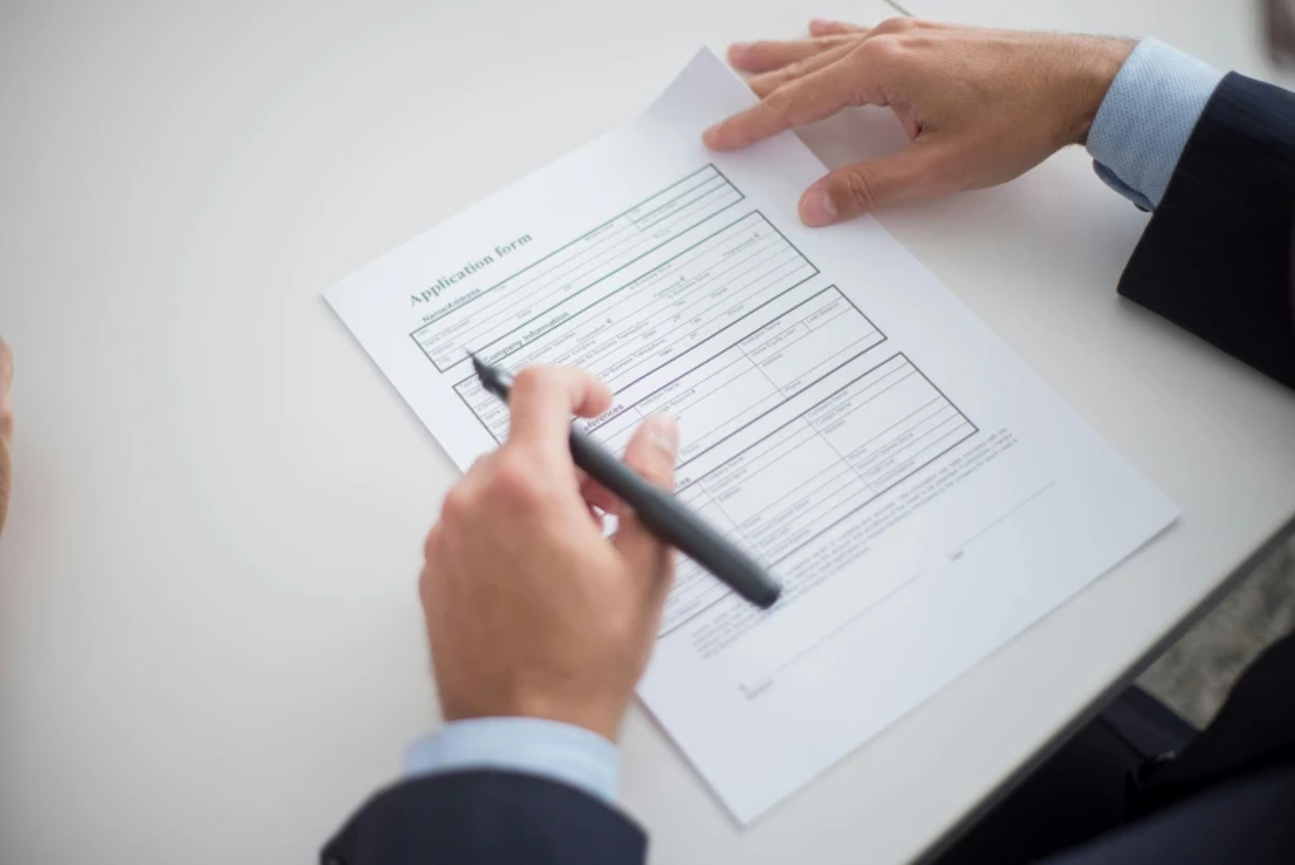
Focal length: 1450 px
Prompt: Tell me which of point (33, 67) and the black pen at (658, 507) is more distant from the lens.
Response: I think point (33, 67).

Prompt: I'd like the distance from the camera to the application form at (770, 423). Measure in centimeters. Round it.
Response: Maybe 58 centimeters.

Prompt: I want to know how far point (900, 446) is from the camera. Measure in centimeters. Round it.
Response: Its depth is about 57 centimeters.

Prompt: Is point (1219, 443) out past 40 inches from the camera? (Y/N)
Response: N.

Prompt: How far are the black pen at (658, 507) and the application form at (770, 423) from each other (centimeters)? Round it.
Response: It's about 9 centimeters.

